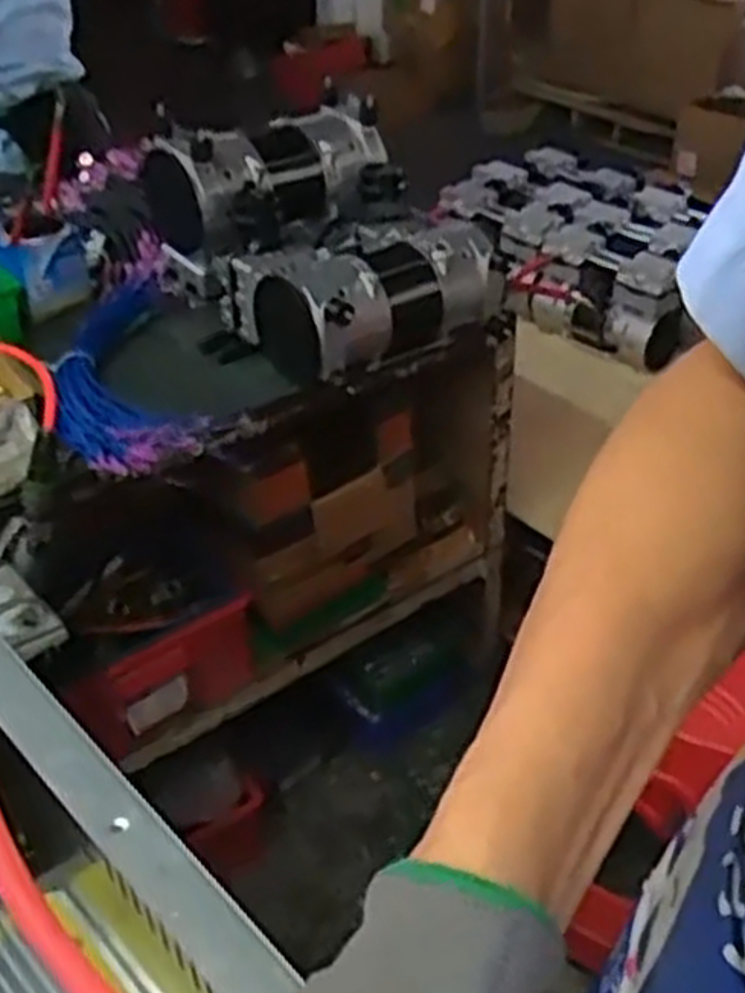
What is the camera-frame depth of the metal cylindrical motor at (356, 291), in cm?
133.3
